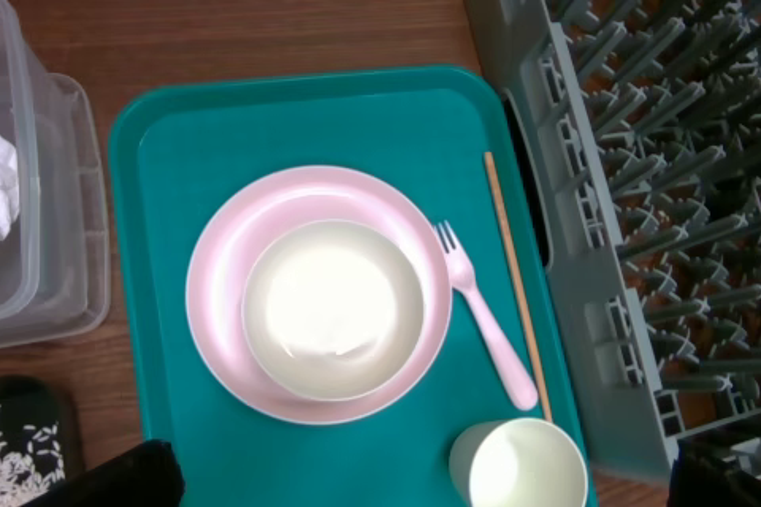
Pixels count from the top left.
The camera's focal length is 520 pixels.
Is the straight-line distance between the gripper's fingertips and the white cup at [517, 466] at most 69 cm? True or false?
Answer: true
Sideways direction to move the gripper toward the bowl at [332, 298]?
Answer: left
To land on the white cup, should the bowl at [332, 298] move up or down on screen?
Answer: down
Does forward motion of 20 cm put the gripper's fingertips on the near side of the point level with the bowl at [332, 298]? True or false?
Answer: true
